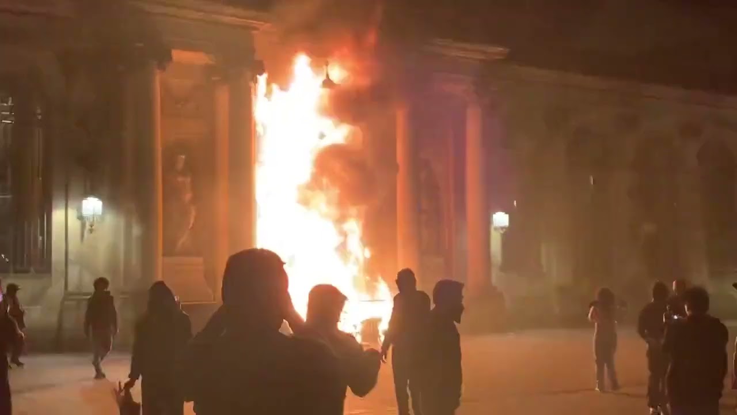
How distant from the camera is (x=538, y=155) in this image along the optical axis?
25344 millimetres

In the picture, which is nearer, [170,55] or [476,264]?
[170,55]

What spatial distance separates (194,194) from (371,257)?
15.1 feet

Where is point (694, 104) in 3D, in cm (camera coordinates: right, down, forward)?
(1149, -362, 2862)

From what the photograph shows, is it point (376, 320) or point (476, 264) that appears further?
point (476, 264)

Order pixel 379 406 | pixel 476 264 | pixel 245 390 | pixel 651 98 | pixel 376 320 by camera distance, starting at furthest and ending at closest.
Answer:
1. pixel 651 98
2. pixel 476 264
3. pixel 376 320
4. pixel 379 406
5. pixel 245 390

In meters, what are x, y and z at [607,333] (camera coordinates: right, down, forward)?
(3.46, 1.82, 11.76)

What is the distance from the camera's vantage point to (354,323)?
1767 centimetres

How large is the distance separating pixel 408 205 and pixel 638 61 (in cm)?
1142

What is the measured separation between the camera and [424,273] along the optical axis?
23.2 metres

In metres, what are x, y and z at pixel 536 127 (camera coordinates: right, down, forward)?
(5.19, -2.47, 25.11)

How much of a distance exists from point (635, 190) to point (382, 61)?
1198cm

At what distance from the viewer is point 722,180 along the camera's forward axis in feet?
98.1

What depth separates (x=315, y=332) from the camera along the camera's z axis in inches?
123

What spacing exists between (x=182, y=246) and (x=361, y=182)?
465cm

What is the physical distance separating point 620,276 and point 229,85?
1493cm

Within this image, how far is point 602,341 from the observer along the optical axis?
38.4 feet

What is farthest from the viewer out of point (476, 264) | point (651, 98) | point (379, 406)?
point (651, 98)

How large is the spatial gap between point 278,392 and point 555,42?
25024 mm

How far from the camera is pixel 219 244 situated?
1930cm

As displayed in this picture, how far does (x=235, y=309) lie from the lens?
2.74 meters

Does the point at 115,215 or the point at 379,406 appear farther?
the point at 115,215

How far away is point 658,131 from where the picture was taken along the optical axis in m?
27.8
